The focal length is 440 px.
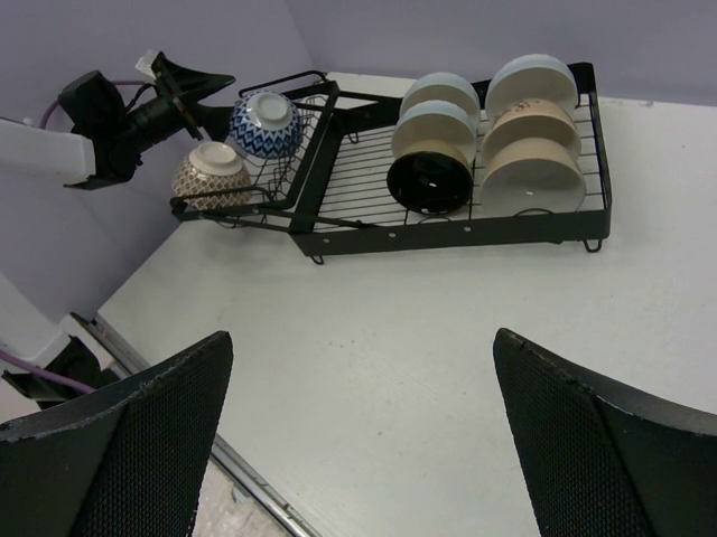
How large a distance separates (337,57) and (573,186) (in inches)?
26.24

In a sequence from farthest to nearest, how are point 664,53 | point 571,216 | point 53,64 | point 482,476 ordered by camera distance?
1. point 53,64
2. point 664,53
3. point 571,216
4. point 482,476

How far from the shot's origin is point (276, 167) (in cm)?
77.1

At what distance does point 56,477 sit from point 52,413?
0.02 m

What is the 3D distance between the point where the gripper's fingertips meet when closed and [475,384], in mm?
353

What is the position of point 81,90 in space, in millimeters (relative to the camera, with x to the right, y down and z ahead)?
(-377, -244, 572)

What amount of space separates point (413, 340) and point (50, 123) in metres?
0.65

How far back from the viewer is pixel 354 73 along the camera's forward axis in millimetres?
958

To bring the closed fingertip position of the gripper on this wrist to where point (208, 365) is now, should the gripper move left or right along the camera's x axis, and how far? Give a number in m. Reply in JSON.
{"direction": "left", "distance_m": 0.044}

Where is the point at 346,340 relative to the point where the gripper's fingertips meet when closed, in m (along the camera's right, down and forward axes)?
(-0.025, 0.064, 0.408)

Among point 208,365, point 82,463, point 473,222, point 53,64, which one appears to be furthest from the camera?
point 53,64

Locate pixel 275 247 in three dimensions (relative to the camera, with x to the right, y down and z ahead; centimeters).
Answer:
(-14.8, -4.4, 70.7)

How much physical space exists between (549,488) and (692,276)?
45.8cm

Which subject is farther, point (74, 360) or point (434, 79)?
point (434, 79)

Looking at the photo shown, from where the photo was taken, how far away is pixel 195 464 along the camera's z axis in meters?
0.12

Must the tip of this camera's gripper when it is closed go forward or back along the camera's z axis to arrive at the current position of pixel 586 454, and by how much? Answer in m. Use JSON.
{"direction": "back", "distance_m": 0.063}

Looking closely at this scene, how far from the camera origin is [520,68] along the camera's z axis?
0.56 m

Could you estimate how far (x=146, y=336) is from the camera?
0.69 m

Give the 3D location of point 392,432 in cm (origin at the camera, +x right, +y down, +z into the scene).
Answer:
(2.7, 16.8, 47.0)

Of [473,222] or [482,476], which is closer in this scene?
[482,476]

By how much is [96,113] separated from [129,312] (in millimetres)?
324

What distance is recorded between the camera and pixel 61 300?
77.3cm

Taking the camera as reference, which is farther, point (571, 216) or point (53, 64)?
point (53, 64)

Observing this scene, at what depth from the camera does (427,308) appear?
54.3cm

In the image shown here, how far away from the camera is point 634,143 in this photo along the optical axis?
0.58 metres

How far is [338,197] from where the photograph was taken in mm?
714

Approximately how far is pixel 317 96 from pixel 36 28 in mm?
413
